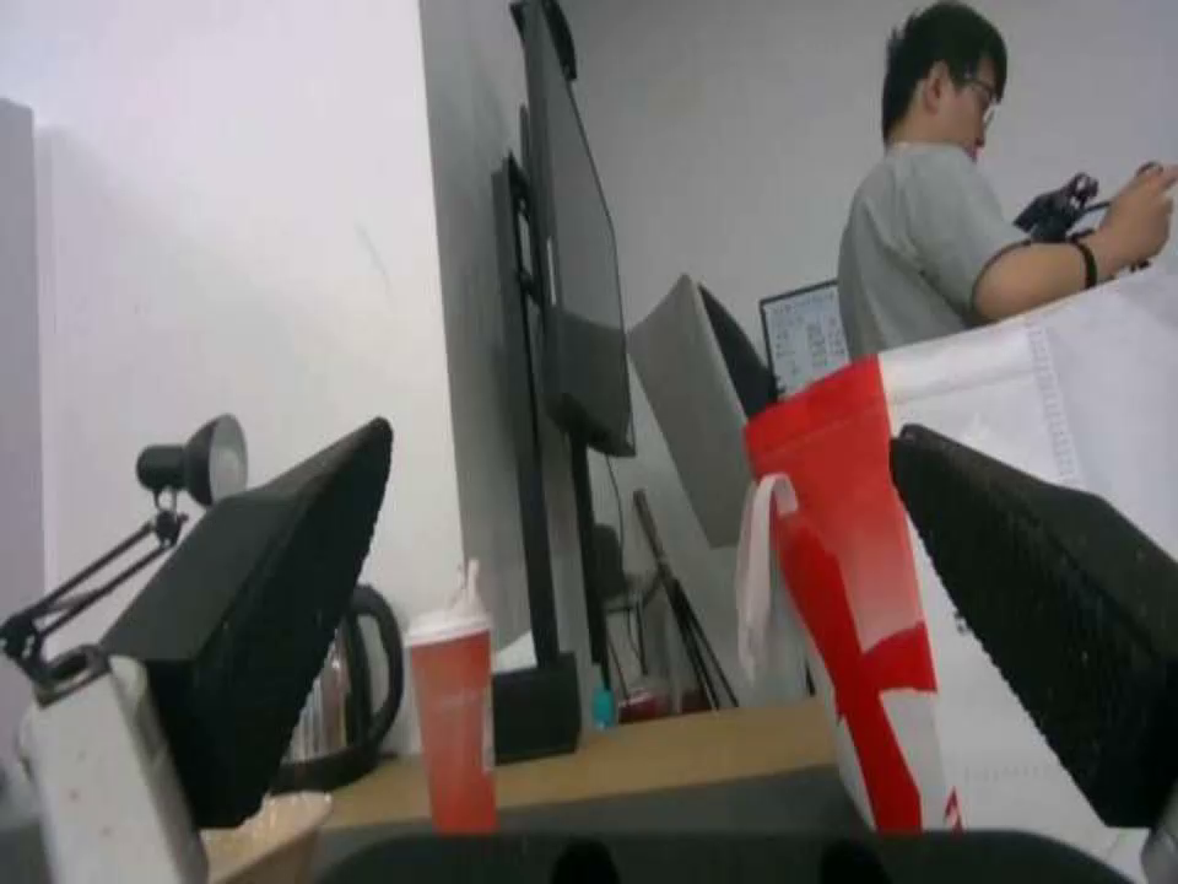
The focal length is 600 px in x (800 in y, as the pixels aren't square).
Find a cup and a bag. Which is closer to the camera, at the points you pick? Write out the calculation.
Cup: pixel (448, 642), depth ≈ 56.0 cm
Bag: pixel (1062, 391), depth ≈ 34.4 cm
Depths: 34.4 < 56.0
Answer: bag
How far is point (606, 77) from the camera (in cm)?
361.8
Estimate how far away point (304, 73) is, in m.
1.12
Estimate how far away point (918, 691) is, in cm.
35.3
